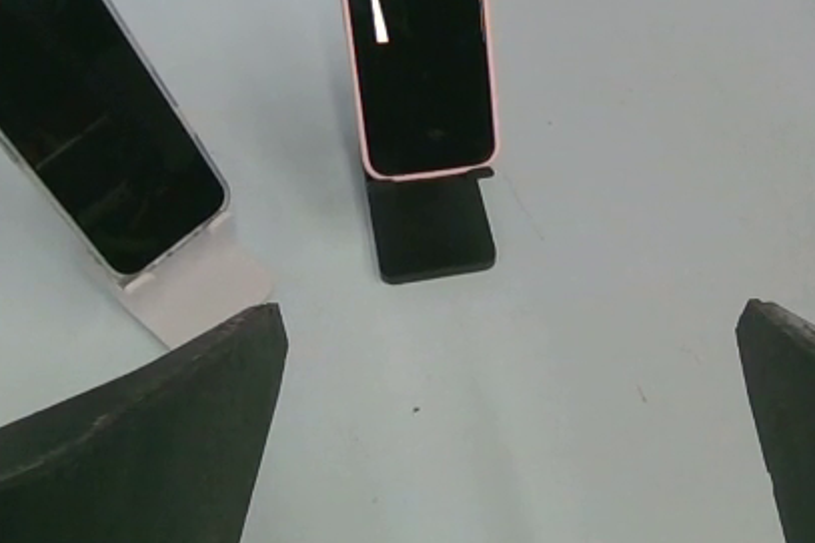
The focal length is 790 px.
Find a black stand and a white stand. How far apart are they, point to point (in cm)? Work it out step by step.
Black stand: at (431, 231), depth: about 47.7 cm
White stand: at (209, 281), depth: about 44.6 cm
Difference across the image: about 12.7 cm
Depth difference = 47.7 - 44.6 = 3.1 cm
Straight-line distance = sqrt(difference across the image^2 + depth difference^2) = sqrt(12.7^2 + 3.1^2) = 13.1 cm
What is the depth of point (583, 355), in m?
0.444
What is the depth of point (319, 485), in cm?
39.0
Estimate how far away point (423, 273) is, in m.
0.461
